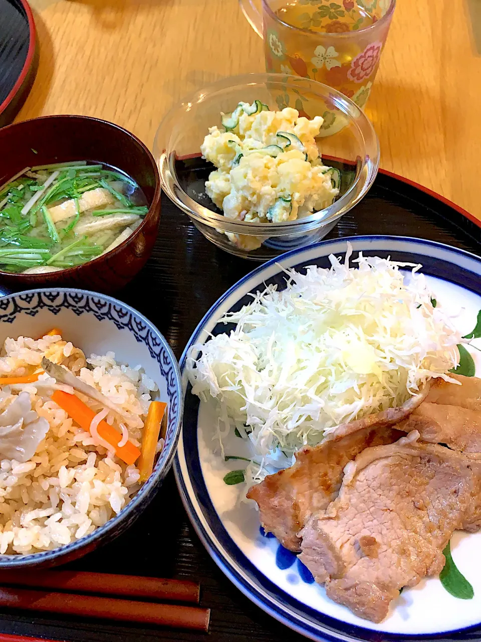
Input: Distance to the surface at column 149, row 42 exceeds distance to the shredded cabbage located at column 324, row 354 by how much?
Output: 8.7 in.
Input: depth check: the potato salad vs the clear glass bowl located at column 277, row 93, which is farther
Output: The clear glass bowl.
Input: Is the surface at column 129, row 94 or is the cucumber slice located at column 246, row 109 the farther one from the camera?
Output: The surface at column 129, row 94.
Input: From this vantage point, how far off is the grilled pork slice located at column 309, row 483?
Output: 12.2 in.
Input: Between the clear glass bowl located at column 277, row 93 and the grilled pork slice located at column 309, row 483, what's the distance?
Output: 10.5 in.
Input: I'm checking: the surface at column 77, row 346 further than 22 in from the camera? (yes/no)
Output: No.
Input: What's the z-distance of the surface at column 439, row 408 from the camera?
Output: 12.7 in.
